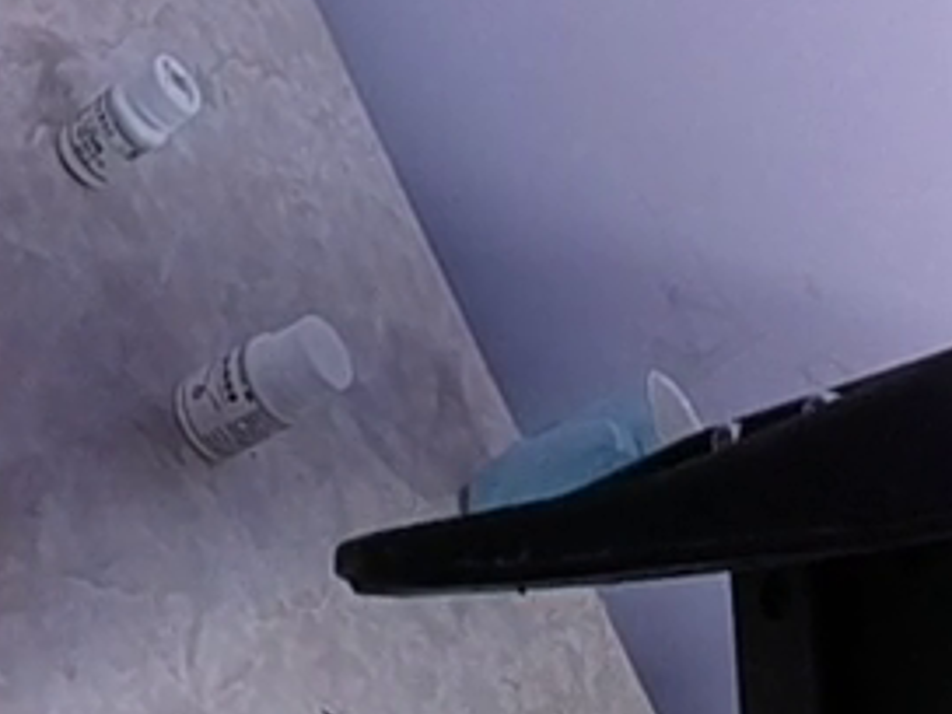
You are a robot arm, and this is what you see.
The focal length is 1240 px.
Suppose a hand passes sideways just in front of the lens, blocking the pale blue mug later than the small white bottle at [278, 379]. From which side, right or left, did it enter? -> left
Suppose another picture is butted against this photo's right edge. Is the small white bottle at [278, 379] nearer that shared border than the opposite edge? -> no
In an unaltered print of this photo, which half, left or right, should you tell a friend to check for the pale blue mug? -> right
